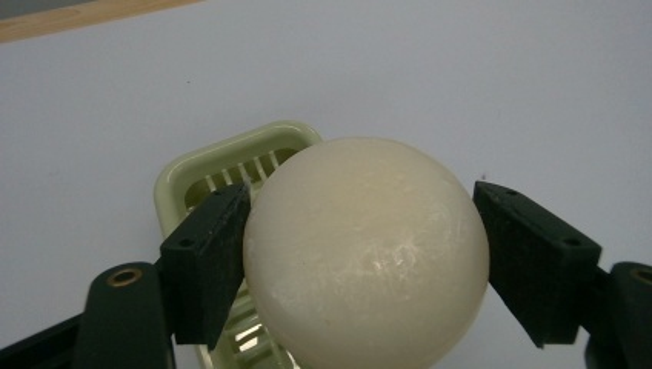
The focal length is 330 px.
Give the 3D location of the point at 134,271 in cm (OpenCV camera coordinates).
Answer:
(-3.8, 1.7, 6.6)

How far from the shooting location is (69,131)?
0.209 meters

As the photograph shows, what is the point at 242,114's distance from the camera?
218 millimetres

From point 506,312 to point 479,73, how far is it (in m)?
0.167

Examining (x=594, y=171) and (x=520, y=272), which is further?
(x=594, y=171)

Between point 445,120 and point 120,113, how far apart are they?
212mm

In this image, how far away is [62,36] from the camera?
0.252 metres

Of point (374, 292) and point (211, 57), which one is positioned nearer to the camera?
point (374, 292)

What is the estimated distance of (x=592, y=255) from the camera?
2.55 inches

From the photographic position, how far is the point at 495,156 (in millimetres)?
206

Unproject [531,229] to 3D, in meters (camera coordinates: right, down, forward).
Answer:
(0.045, 0.010, 0.073)

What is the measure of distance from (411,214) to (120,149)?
0.194 meters

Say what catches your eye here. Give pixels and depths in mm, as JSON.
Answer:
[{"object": "soap bar", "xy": [366, 246], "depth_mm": 73}, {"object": "soap dish", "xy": [231, 165], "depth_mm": 172}]

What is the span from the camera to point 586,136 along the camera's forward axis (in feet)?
0.709

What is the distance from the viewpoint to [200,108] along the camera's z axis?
220 millimetres

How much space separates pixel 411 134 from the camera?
0.213 metres

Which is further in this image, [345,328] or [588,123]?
[588,123]

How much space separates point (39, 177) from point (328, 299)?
8.23 inches
